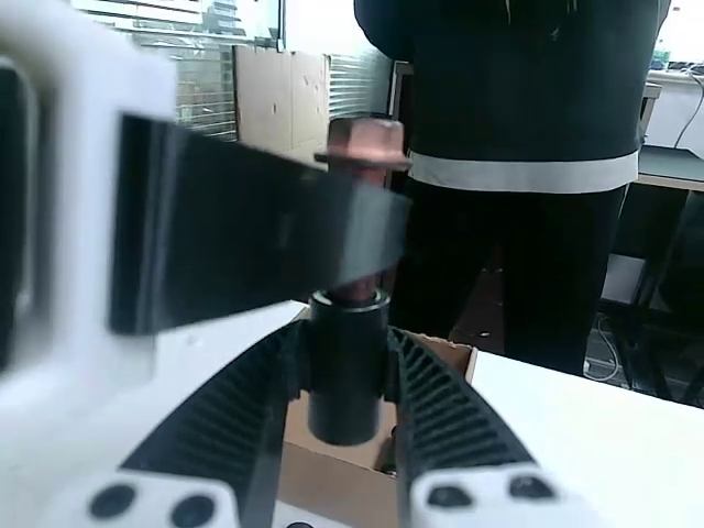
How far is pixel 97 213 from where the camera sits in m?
0.057

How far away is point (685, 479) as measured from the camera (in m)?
0.352

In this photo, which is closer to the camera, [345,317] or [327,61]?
[345,317]

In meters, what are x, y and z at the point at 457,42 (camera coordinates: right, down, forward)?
(0.145, -0.339, 0.760)

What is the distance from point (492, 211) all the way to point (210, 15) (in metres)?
0.688

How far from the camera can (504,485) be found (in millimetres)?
77

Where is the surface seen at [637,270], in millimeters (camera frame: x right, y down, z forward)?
(933, 20, 1687)

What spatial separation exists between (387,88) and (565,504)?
190.1 centimetres

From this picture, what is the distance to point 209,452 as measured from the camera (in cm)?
8.7

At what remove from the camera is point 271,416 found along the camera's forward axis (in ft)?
0.324

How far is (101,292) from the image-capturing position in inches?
2.26

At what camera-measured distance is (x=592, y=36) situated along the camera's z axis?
695 millimetres

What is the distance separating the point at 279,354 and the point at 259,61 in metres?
1.088

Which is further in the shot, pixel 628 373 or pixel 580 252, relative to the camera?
pixel 628 373

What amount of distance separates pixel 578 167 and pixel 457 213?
8.46 inches

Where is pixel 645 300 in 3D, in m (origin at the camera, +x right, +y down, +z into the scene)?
(0.956, 0.124, 1.683)

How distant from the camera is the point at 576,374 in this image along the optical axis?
97.2 cm

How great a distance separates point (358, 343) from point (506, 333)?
942mm

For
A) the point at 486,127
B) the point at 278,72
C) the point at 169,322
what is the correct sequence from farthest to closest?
the point at 278,72, the point at 486,127, the point at 169,322

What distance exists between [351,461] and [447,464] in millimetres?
282

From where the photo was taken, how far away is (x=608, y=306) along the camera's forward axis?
1.811m

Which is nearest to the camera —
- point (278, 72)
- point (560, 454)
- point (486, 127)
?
point (560, 454)

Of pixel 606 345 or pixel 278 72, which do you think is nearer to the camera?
pixel 278 72
